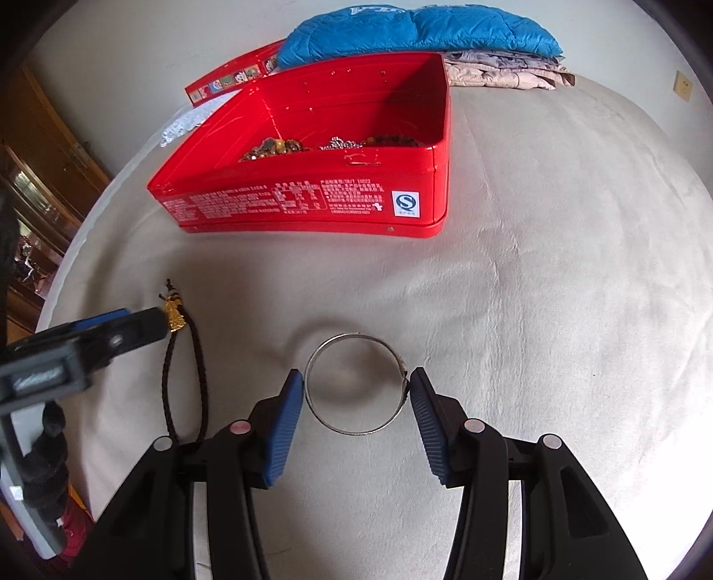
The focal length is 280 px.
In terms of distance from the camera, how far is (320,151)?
12.4cm

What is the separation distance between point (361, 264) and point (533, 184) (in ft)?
0.511

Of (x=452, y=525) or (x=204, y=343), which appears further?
(x=204, y=343)

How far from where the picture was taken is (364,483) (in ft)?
0.374

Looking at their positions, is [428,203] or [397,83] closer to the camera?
[428,203]

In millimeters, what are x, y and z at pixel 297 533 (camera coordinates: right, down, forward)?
(-32, 123, 106)

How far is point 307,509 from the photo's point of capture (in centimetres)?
11.2

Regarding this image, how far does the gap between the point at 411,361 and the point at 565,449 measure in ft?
0.295

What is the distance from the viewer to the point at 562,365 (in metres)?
0.115

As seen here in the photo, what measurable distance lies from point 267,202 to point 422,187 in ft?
0.333

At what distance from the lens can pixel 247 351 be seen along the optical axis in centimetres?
15.9

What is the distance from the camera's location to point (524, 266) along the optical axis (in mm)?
145

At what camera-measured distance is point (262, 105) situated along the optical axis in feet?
0.955

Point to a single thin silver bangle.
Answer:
[356, 386]

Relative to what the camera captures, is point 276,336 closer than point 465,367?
No

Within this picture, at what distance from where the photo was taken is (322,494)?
0.115 metres

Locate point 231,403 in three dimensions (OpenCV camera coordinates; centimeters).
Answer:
(-7.6, 6.0, 14.6)

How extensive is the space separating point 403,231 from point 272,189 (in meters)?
0.087
